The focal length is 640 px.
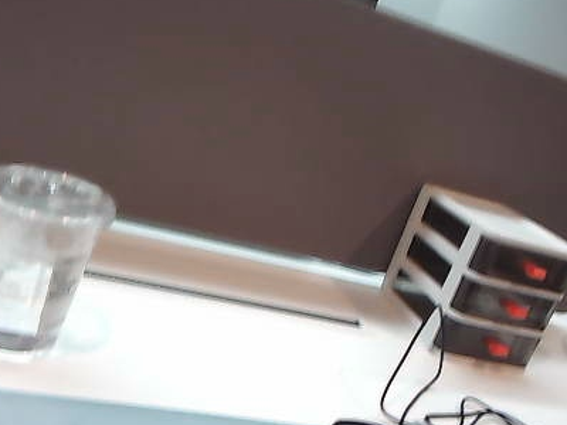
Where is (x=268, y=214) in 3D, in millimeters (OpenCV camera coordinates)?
(-19, 3, 800)

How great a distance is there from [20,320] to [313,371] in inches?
10.67

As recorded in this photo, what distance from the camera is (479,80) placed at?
789 mm

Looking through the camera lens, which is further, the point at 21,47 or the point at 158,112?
the point at 158,112

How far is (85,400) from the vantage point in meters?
0.423

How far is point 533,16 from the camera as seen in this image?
8.950ft

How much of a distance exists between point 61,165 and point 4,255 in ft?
0.971

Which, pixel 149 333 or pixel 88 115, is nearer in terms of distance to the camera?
pixel 149 333

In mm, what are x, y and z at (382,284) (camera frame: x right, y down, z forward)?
(136, 99, 896)

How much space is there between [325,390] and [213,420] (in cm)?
15.9

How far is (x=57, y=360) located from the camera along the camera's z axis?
1.592 feet

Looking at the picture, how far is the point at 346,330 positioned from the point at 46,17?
462 mm

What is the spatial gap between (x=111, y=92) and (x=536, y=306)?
20.77 inches

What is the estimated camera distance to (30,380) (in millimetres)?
453

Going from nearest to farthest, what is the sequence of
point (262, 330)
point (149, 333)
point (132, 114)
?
point (149, 333), point (262, 330), point (132, 114)

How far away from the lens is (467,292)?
0.714 m

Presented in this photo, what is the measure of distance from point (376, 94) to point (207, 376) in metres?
0.399

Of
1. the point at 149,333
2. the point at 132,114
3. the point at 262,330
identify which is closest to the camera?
the point at 149,333

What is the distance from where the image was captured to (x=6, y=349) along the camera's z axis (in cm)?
47.3

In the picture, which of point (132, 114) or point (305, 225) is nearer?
point (132, 114)

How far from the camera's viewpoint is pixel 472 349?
0.743 metres

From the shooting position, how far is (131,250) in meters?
0.729

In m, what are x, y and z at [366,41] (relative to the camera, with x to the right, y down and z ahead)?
(0.095, -0.196, 0.737)
